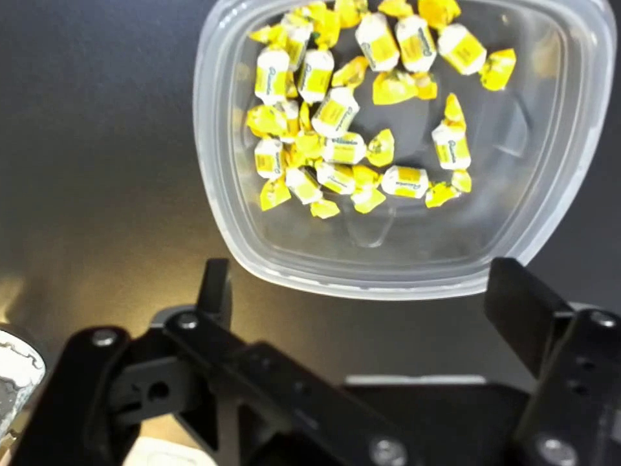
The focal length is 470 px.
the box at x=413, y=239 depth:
0.310 metres
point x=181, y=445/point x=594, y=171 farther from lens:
point x=181, y=445
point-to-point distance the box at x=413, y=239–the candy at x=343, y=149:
0.086 metres
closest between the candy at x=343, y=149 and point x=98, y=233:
the candy at x=343, y=149
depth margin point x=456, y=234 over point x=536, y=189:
0.049 metres
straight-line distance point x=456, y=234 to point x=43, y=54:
0.262 metres
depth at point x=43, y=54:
0.254 metres
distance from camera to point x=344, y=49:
0.240 metres
